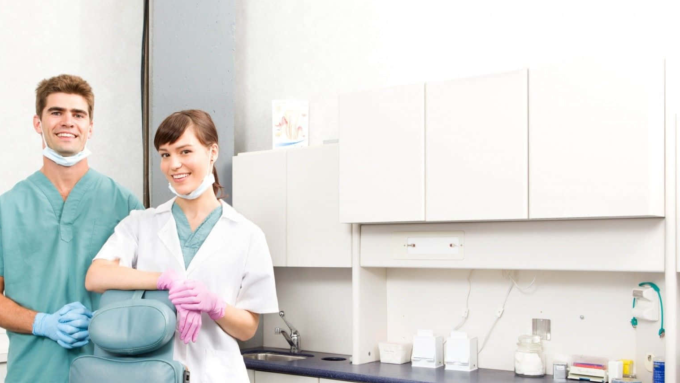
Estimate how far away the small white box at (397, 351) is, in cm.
355.5
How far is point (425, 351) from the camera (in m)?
3.44
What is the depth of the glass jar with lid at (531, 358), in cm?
317.4
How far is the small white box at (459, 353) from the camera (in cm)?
334.2
